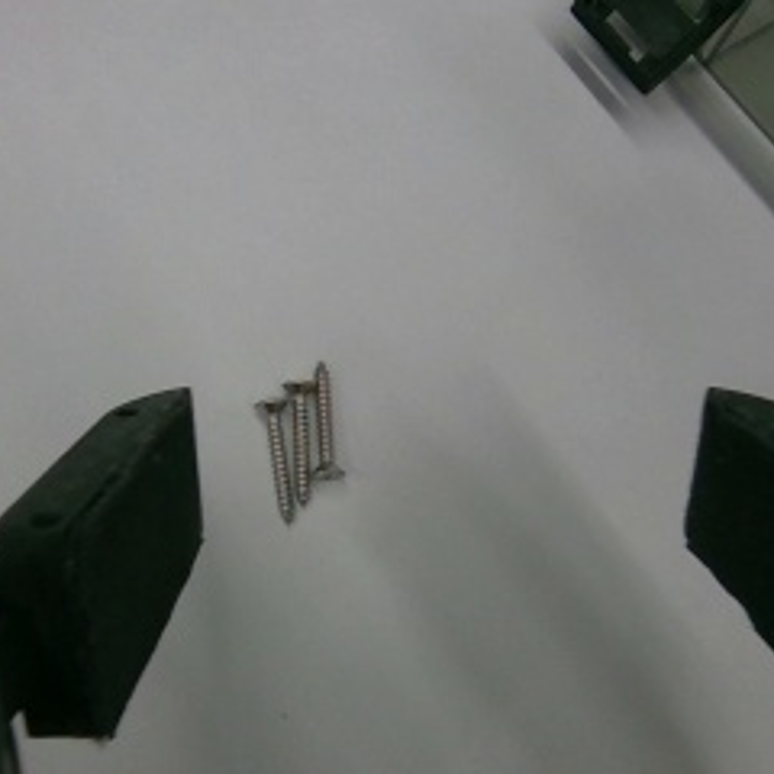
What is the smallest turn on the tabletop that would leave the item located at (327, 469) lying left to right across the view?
89°
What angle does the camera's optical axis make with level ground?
75°
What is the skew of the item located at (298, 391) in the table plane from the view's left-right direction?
90°
